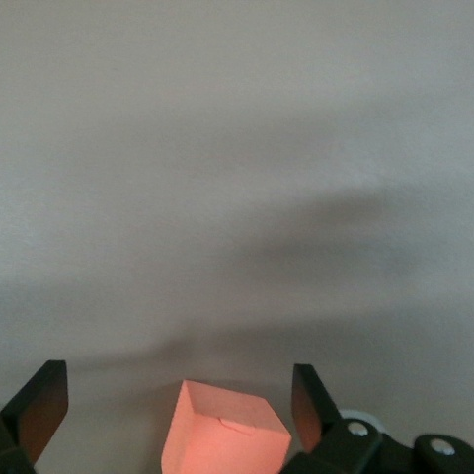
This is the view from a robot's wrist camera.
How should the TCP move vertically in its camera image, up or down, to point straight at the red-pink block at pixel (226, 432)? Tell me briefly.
Go down.
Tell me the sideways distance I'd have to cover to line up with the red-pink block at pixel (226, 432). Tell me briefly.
It's 23mm to the right.
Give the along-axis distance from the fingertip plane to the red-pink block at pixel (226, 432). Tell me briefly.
45mm along the approach axis.
